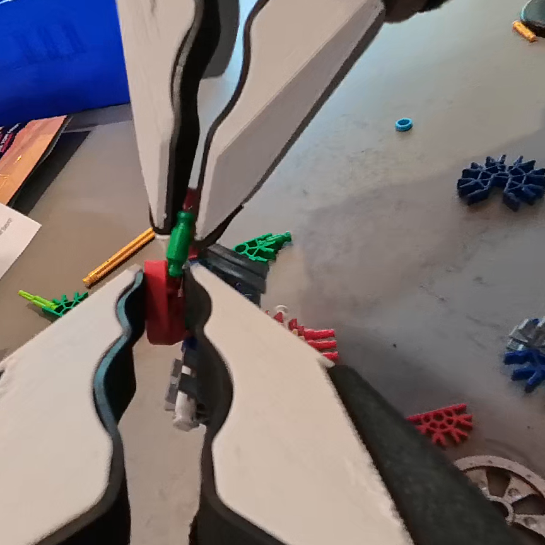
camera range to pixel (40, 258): 32.2 cm
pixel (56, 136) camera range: 38.5 cm
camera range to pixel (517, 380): 21.6 cm
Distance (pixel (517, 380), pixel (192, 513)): 13.7 cm
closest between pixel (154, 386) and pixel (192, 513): pixel (192, 513)
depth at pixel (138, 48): 12.2 cm
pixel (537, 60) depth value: 36.6 cm
